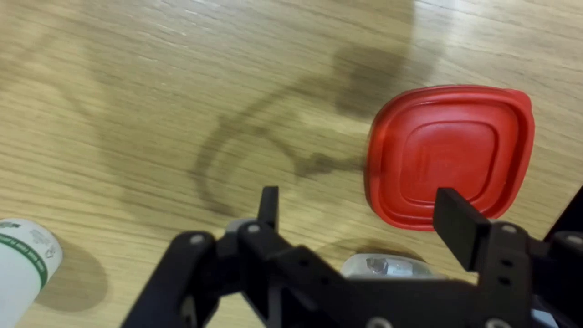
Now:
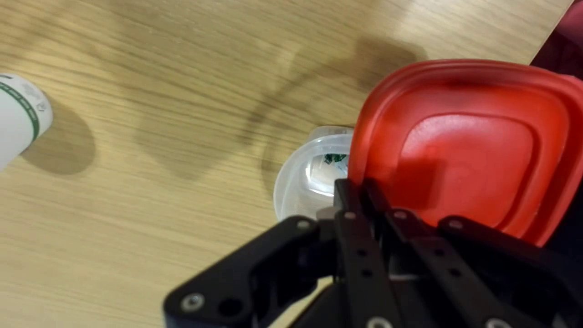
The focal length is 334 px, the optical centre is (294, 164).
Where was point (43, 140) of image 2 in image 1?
[52, 279]
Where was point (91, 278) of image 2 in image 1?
out of view
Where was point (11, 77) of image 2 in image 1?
[18, 225]
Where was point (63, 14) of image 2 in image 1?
[76, 161]
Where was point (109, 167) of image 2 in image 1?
[123, 302]
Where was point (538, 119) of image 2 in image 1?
moved
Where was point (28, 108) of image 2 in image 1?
[36, 260]
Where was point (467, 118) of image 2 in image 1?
moved
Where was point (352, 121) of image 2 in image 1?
[391, 245]
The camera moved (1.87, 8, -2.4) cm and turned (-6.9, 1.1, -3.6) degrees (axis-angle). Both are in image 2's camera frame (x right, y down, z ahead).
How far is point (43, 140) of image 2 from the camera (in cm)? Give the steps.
In image 1: (52, 279)
Lens distortion: small
Without the rotation = (52, 279) rotated by (6.9, -1.1, 3.6) degrees = (44, 222)
Disparity in y = 222 - 140 = 82 px
Pixels from centre = 222 - 164 = 58 px
Depth = (focal length * move down - pixels from centre * move ahead) / disparity = (334 * 8 - 58 * (-2.4)) / 82 = (2672 - (-139.2)) / 82 = 2811.2 / 82 = 34.3 cm
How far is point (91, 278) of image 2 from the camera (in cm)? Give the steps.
In image 1: out of view, so can't triangulate
Depth by eye ≈ 45.3 cm
